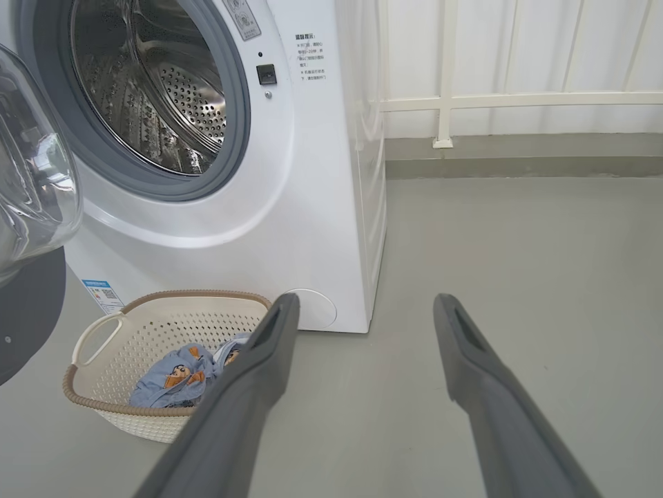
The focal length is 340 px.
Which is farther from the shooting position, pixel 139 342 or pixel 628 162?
pixel 628 162

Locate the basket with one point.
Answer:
[120, 405]

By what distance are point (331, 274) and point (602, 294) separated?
21.06 inches

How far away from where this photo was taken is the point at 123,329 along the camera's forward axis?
573mm

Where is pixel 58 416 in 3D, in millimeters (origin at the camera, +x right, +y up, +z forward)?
(-460, -282, 586)

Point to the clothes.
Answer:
(175, 373)

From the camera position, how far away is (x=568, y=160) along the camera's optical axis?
3.321 feet

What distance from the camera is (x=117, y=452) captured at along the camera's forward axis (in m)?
0.516

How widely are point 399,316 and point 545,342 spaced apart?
0.834ft

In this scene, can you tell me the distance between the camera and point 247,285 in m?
0.590

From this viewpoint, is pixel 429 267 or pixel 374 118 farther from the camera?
pixel 429 267

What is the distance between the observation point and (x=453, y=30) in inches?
37.06

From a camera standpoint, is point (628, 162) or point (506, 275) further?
point (628, 162)

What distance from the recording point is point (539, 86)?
102.4 cm

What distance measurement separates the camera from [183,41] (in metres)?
0.636

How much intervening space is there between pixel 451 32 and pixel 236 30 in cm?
81.7

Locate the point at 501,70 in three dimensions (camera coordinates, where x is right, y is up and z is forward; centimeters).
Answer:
(53.2, 56.3, 102.8)

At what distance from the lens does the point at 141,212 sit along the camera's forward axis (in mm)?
566

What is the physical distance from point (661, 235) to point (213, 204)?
98.1 cm
